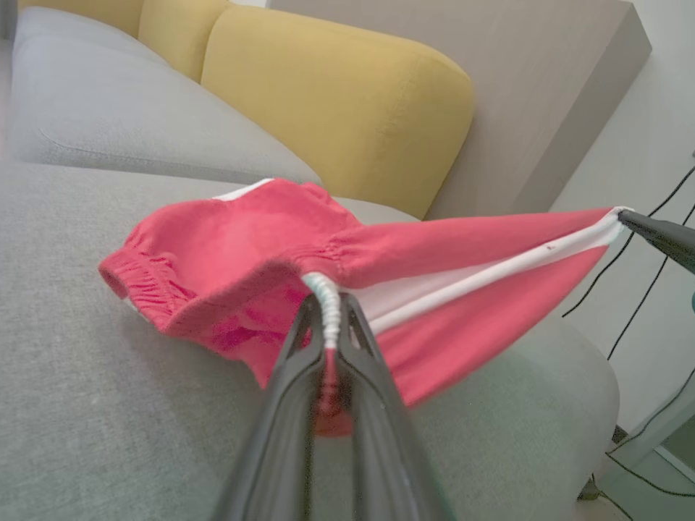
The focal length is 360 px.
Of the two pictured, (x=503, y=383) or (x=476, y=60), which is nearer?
(x=503, y=383)

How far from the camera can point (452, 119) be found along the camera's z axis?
86.9 cm

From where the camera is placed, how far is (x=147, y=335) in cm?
19.0

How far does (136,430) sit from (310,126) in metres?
0.897

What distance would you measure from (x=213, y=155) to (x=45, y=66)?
0.524 meters

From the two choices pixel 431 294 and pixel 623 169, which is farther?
pixel 623 169

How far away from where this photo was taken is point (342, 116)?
2.811ft

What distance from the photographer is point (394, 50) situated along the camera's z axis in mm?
789

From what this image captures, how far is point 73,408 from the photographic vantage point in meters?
0.144

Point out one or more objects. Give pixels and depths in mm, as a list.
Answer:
- yellow backrest [335,100]: 873 mm
- garment [242,239]: 230 mm

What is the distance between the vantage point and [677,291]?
849 millimetres

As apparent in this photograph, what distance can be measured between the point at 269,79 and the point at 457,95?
57.6cm

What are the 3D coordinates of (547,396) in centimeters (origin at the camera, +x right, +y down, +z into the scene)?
(18.8, 12.8, 33.4)

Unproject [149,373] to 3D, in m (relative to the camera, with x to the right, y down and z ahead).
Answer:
(-0.101, 0.058, 0.173)

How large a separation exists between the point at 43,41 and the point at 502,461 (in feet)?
4.856

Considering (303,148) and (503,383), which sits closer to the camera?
(503,383)

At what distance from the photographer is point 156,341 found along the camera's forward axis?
190mm

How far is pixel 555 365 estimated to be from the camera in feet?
1.275
